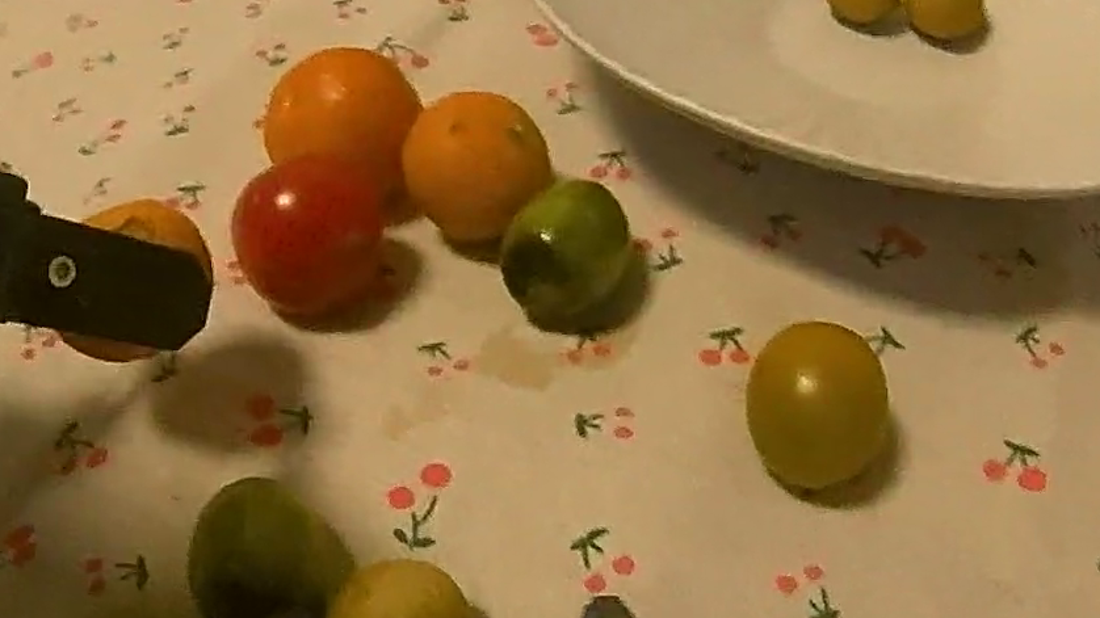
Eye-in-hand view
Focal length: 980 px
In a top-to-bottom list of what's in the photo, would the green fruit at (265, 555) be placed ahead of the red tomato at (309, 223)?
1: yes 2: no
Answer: 2: no
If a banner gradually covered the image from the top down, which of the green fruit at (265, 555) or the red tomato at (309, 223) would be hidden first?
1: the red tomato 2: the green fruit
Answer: 1: the red tomato
